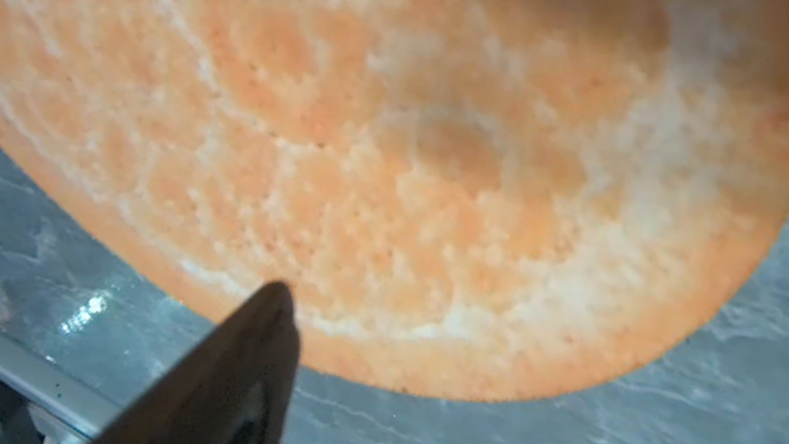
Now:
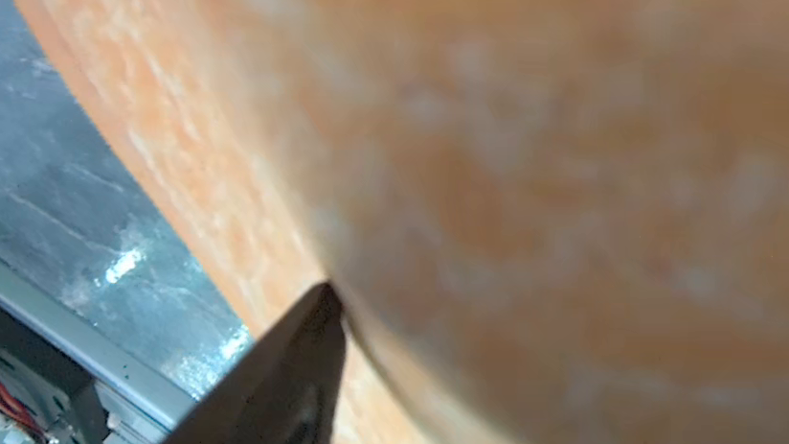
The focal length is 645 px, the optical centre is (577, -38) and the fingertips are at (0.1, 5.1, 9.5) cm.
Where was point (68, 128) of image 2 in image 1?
out of view
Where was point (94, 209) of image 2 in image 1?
[7, 216]
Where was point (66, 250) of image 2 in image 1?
out of view
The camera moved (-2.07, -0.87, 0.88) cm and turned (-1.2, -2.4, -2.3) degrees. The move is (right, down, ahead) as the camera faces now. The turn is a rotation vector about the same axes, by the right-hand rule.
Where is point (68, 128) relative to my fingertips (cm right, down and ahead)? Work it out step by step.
Match in image 1: out of view, so can't triangulate
Estimated depth ≈ 17.0 cm
Right of the camera ≈ -13.5 cm
Down from the camera ≈ 4.1 cm
Offset = (right, down, depth) − fingertips = (-13.5, 4.1, 17.0) − (0.1, 5.1, 9.5) = (-13.6, -1.0, 7.5) cm
Between the fingers? no
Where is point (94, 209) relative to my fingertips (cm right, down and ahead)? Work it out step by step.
Match in image 1: (7, 216)
Lens distortion: small
Corrected for the turn = (7, 216) rotated by (1.2, 2.4, 2.3) degrees = (48, 170)
Parallax in x = 48 − 94 = -46 px
Pixels from centre = 48 − 577 = -529 px
Depth = (focal length × move right − pixels from centre × move ahead) ÷ parallax = (645 × (-2.07) − (-529) × 0.88) ÷ (-46) = (-1335.15 − (-465.52)) ÷ (-46) = -869.63 ÷ (-46) = 18.9 cm
Right of the camera ≈ -14.2 cm
Down from the camera ≈ 6.8 cm
Offset = (right, down, depth) − fingertips = (-14.2, 6.8, 18.9) − (0.1, 5.1, 9.5) = (-14.3, 1.7, 9.4) cm
Between the fingers? no
